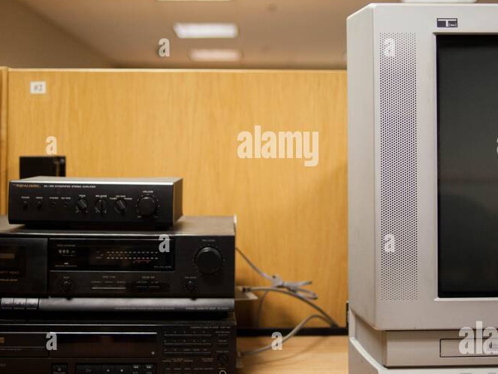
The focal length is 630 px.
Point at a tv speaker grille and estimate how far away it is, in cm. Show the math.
Location: (397, 165)
Edge pixels: (397, 34), (397, 300)
Apparent size = 300 − 34 = 266 px
True size ≈ 30.6 cm
Distance from the camera = focal length × true size ÷ apparent size = 630 × 30.6 ÷ 266 = 72.5 cm
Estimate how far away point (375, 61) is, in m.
0.726
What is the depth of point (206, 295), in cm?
81.6
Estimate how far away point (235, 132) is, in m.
1.078
